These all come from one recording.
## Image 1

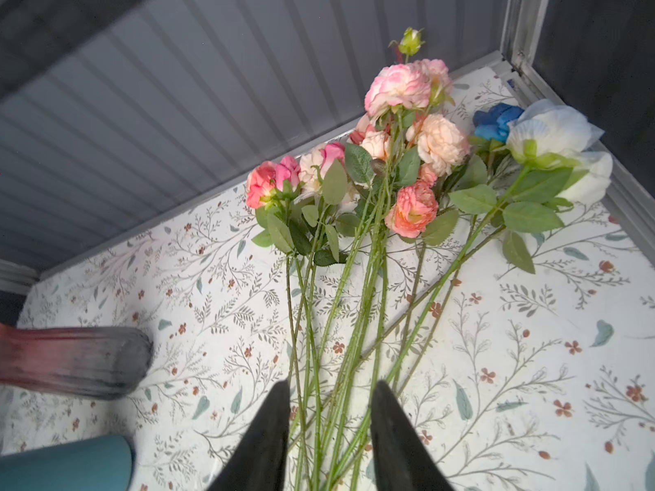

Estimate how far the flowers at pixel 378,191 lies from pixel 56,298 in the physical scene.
747mm.
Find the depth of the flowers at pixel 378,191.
356mm.
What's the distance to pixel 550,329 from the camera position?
280mm.
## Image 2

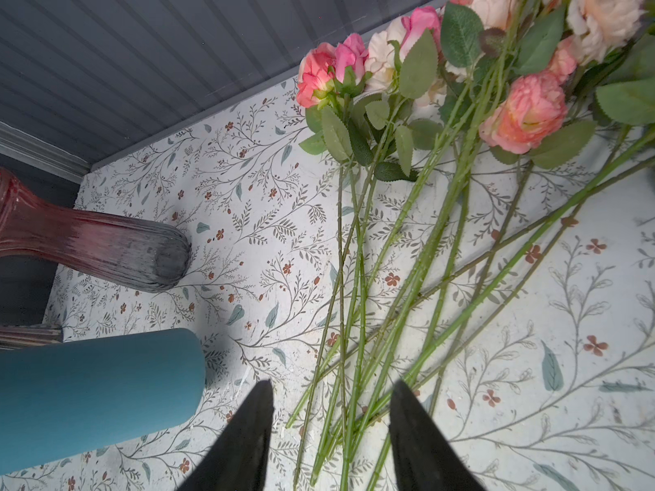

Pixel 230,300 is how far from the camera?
389mm.
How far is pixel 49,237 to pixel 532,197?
513mm.
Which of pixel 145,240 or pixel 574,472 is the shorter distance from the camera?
Pixel 574,472.
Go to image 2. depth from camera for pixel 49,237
317mm.
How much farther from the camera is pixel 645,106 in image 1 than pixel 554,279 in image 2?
50mm.
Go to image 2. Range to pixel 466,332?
254mm.
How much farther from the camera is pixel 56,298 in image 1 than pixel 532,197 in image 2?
374mm.
